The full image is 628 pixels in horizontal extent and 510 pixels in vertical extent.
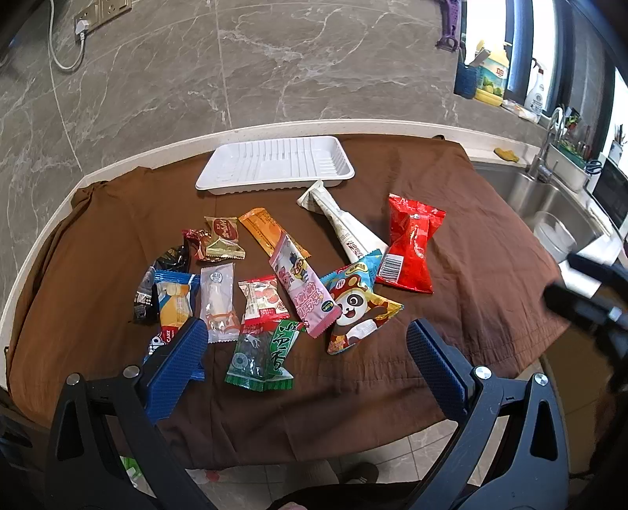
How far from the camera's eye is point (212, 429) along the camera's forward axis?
6.43 inches

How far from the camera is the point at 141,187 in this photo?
0.440 m

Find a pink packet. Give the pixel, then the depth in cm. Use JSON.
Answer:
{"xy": [304, 284], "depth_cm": 24.3}

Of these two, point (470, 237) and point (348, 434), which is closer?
point (348, 434)

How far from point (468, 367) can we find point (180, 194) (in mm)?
491

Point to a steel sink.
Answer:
(552, 208)

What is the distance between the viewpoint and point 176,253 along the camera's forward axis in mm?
275

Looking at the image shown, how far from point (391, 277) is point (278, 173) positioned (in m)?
0.303

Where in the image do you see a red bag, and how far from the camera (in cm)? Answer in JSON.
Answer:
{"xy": [410, 244], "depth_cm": 25.5}

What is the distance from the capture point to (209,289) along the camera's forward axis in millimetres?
260

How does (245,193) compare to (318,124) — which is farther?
(318,124)

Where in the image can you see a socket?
(102, 10)

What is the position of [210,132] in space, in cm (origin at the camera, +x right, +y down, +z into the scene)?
(-23.1, -28.3, 49.3)

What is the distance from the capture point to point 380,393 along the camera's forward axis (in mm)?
189

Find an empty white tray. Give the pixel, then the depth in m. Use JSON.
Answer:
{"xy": [274, 165], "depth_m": 0.478}

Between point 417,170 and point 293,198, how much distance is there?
278mm

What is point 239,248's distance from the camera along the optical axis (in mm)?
309

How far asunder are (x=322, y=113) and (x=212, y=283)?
18.28 inches

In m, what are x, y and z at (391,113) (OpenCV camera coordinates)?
(0.216, -0.357, 0.527)

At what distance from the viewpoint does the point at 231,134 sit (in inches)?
19.59

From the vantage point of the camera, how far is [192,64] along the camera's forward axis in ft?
1.181

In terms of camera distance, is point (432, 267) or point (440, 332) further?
point (432, 267)

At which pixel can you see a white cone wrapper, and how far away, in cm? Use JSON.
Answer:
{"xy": [345, 225], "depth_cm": 29.7}
